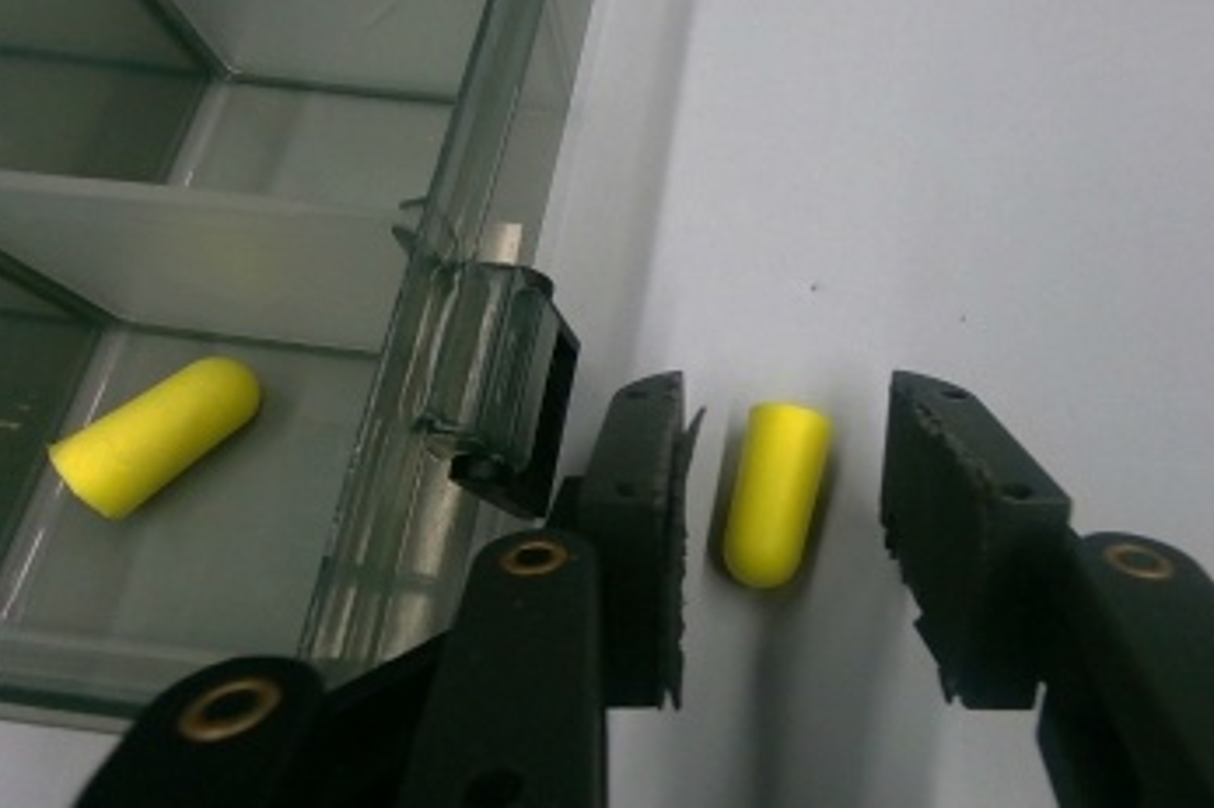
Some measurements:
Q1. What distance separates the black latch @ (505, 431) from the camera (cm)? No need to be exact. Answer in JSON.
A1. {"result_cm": 9}

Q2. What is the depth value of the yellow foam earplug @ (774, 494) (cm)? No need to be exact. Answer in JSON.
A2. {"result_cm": 10}

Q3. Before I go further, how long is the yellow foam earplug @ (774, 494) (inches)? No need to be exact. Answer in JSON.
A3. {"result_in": 1}

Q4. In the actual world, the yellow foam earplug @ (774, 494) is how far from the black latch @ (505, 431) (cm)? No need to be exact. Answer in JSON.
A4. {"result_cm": 4}

